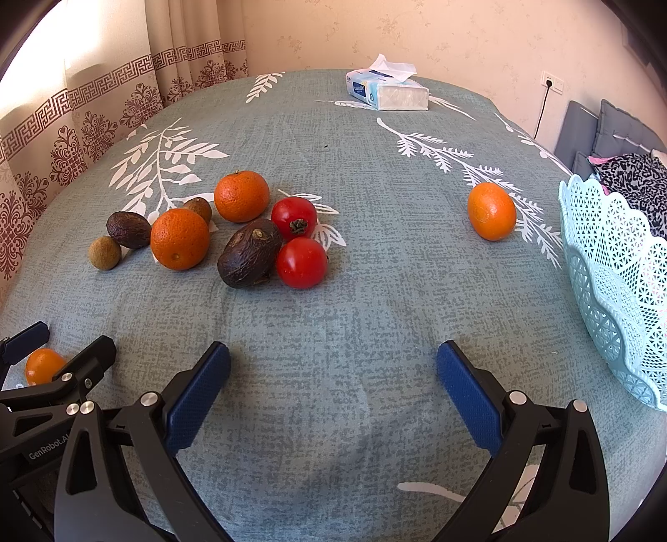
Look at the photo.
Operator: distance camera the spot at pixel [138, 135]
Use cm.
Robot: Around 32.2 centimeters.
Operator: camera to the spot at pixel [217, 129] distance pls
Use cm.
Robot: Around 29.1 centimeters.
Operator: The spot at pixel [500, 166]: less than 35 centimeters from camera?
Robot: Yes.
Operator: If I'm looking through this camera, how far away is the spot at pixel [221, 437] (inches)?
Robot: Around 3.4 inches.
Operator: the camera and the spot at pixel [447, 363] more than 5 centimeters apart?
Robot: Yes.
